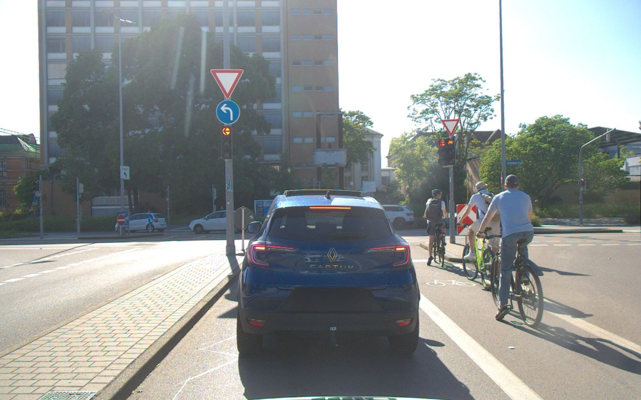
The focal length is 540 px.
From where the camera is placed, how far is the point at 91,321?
6.22 m

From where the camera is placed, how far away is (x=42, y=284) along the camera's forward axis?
10.4 meters

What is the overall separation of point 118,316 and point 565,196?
56701 mm

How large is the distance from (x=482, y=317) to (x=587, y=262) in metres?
7.08

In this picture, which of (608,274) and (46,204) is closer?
(608,274)

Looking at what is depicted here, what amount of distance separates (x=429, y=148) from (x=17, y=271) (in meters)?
70.1

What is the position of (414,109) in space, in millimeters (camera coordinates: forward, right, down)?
(68578, 11244, -10621)

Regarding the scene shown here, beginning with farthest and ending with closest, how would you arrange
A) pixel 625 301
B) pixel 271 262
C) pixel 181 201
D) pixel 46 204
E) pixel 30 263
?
pixel 46 204 > pixel 181 201 > pixel 30 263 > pixel 625 301 > pixel 271 262

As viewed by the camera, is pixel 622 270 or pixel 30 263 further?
pixel 30 263

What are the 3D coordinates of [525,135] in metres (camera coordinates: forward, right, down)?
(44.17, 16.41, -4.78)

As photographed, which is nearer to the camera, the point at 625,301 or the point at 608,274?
the point at 625,301

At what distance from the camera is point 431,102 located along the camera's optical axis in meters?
72.6

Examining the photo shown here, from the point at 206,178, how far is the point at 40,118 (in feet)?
133

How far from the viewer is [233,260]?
12389 mm

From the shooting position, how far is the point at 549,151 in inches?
1665

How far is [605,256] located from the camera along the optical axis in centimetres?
1400

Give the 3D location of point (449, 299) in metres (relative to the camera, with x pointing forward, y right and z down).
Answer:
(8.34, 1.92, 1.52)

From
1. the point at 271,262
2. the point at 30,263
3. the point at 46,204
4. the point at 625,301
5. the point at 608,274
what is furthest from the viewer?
the point at 46,204

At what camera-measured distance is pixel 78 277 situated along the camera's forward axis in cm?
1124

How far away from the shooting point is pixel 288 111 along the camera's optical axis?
261 feet

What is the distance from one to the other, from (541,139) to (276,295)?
4345cm

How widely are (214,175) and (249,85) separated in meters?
12.9

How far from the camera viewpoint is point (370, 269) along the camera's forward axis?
4.91m
